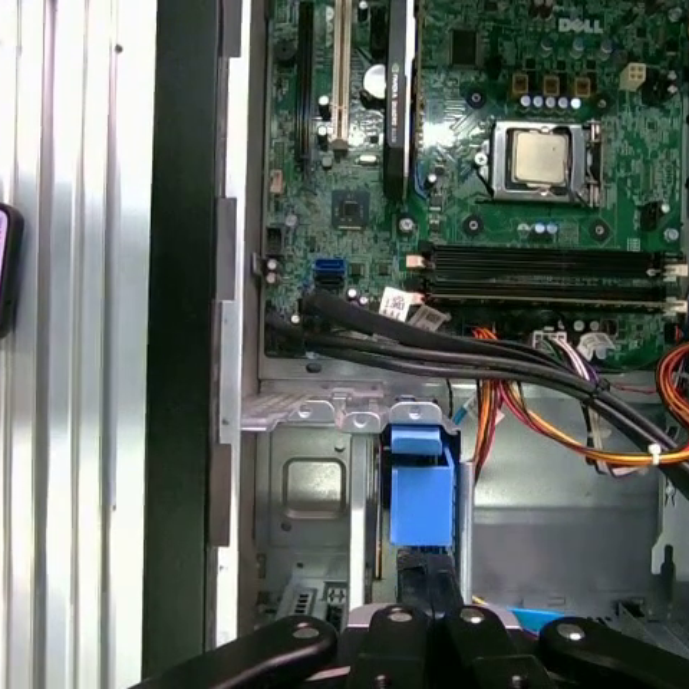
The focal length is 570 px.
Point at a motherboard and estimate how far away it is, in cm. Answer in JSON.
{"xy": [475, 154], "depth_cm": 33.0}
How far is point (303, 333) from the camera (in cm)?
27.8
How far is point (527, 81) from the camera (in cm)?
32.4
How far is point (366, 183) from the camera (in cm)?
32.7
